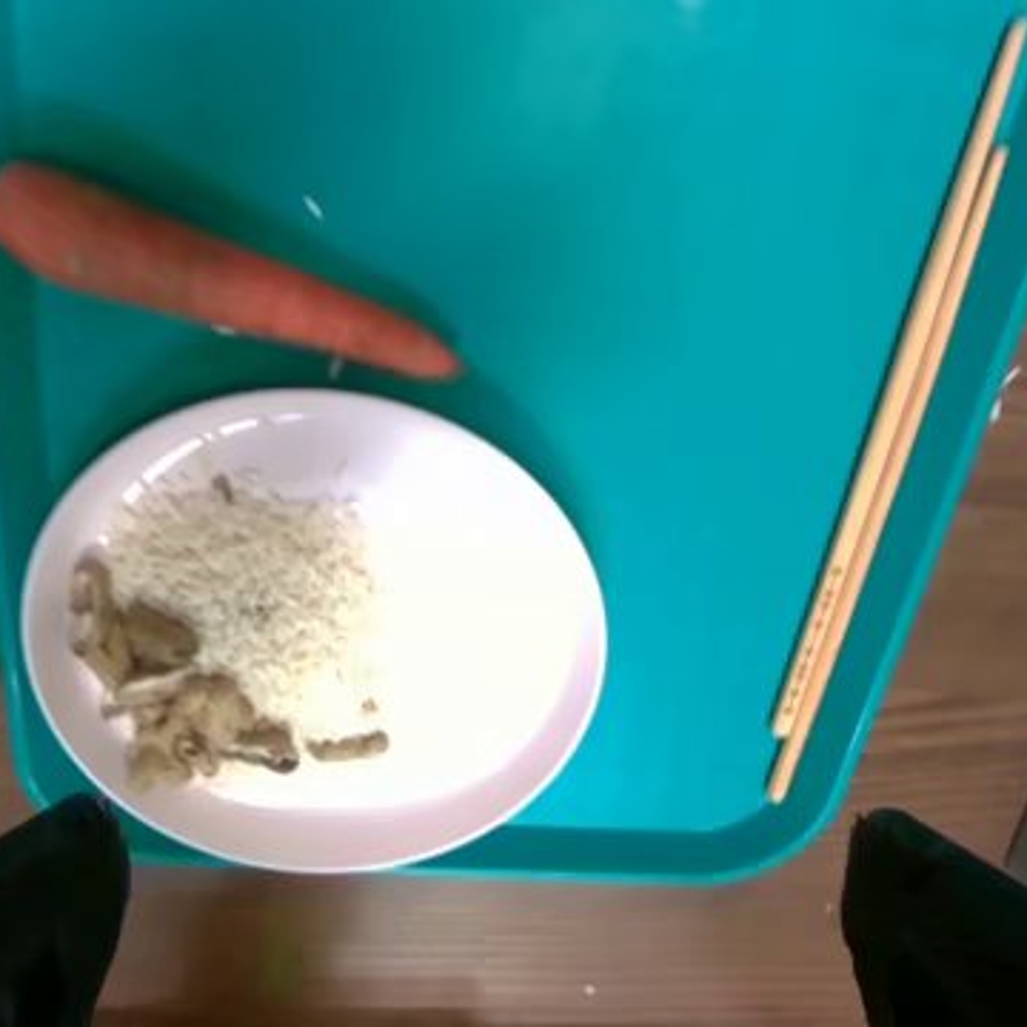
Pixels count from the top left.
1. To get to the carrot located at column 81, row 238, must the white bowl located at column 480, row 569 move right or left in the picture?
Left.
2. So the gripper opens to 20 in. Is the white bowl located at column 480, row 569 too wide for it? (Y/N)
N.
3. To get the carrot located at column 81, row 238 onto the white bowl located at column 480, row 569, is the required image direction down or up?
Down.
